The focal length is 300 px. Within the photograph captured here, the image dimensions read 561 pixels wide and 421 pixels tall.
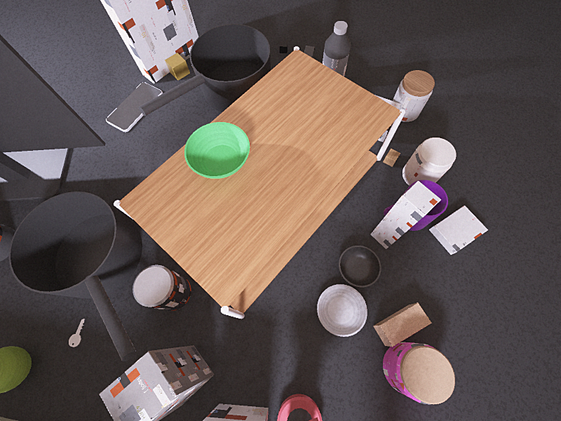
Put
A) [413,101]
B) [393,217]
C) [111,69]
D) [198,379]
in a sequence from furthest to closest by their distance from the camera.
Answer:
[111,69] > [413,101] > [393,217] > [198,379]

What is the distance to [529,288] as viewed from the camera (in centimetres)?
61.6

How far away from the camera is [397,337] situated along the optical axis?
1.788 feet

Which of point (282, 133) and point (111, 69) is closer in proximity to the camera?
point (282, 133)

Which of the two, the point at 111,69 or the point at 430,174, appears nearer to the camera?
the point at 430,174

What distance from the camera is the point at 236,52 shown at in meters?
0.851

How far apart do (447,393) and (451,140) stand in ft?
1.887

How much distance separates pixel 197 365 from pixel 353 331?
11.61 inches

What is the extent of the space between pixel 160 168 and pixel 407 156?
0.576 meters

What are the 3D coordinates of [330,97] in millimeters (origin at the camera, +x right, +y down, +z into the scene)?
(102, -228, 604)

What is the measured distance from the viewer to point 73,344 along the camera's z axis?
0.601m

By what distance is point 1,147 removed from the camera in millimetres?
662

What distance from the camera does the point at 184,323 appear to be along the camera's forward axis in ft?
2.003

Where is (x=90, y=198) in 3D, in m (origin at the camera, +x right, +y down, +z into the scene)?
(-0.397, -0.026, 0.622)

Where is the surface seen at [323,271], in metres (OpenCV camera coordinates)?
(0.093, 0.132, 0.642)

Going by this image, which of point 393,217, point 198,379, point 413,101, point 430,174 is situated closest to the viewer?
point 198,379

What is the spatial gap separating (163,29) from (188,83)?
21.3cm

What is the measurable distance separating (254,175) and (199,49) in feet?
1.513

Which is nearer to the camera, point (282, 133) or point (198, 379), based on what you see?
point (198, 379)

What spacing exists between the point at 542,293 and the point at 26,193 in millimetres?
1178

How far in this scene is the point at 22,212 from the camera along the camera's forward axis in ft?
2.349

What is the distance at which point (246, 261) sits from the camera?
0.482 m

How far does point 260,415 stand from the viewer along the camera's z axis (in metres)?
0.499
